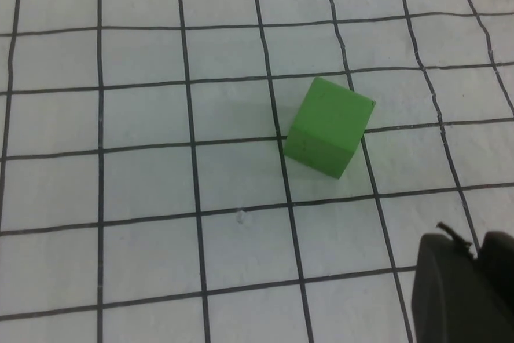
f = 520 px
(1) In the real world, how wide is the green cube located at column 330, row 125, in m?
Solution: Just about 0.034 m.
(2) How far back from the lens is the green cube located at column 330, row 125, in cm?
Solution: About 26.1 cm from the camera.
